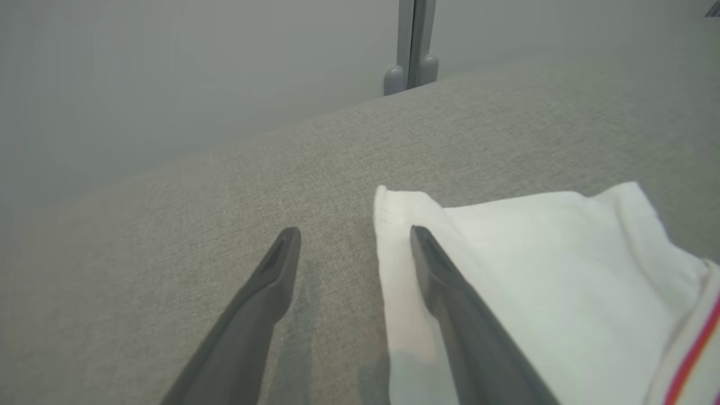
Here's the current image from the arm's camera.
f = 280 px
Of pixel x=106, y=219 and the white sleeve located at x=535, y=253, the one with the larger depth is pixel x=106, y=219.
The bare table located at x=225, y=186 lies at roughly 169 mm from the camera.
Seen from the camera, pixel x=84, y=389 lies at a depth of 101 mm.
The actual distance between the bare table located at x=225, y=186 and the white sleeve located at x=535, y=253 is close to 170 mm.
The picture puts pixel x=608, y=295 at a depth of 105 mm.
The depth of pixel x=477, y=310 is 69 mm.
Comparing how far pixel x=585, y=306 and pixel x=113, y=68 are from the camera, the farther is pixel x=113, y=68.
